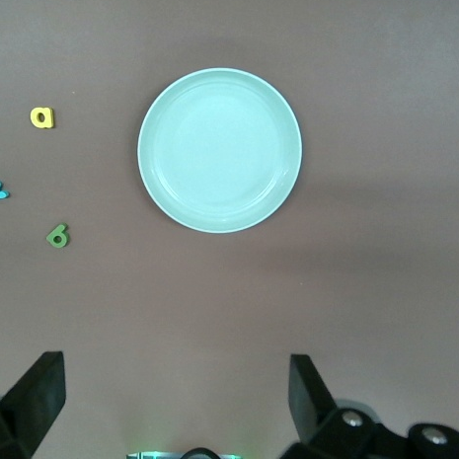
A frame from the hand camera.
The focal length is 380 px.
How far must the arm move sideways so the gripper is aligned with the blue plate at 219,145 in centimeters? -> It comes to 3 centimeters to the right.
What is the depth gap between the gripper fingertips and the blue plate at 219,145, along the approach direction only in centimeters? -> Around 33 centimeters to go.
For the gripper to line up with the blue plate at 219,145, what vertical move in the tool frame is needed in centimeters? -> Approximately 12 centimeters up.
